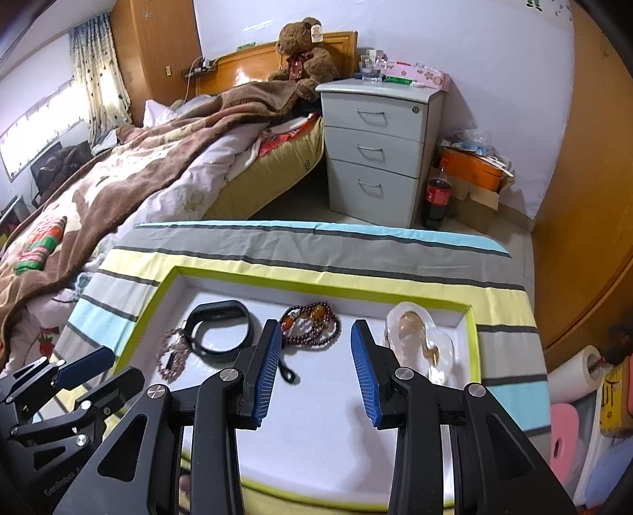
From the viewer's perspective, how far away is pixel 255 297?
0.222 meters

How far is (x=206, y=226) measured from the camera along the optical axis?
0.314m

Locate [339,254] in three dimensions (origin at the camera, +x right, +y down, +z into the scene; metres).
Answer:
(0.023, -0.003, 0.257)

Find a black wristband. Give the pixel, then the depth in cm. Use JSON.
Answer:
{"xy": [220, 331], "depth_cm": 20.1}

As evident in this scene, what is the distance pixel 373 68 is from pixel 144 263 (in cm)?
104.3

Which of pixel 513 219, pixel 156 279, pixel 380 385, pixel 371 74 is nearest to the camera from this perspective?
pixel 380 385

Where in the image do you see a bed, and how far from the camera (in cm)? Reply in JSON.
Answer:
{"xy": [135, 164], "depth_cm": 76.7}

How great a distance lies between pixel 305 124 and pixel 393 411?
980 mm

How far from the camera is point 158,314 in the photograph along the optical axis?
199mm

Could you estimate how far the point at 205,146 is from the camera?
2.097ft

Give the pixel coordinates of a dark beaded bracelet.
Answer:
(312, 323)

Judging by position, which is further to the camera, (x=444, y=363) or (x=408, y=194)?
(x=408, y=194)

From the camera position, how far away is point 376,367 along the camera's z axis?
0.080 m

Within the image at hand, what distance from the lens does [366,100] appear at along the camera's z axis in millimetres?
693

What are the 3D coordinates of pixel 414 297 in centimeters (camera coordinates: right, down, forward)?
(7.5, 3.0, 17.6)

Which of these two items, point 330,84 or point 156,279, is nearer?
point 156,279

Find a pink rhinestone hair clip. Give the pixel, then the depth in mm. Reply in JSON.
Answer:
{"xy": [171, 353], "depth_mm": 183}

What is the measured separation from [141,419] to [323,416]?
0.439 ft

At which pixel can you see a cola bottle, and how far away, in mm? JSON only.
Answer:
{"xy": [437, 196], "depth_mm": 872}

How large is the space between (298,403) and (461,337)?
0.139 meters

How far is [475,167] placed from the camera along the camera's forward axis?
815 mm

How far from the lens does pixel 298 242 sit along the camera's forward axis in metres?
0.274
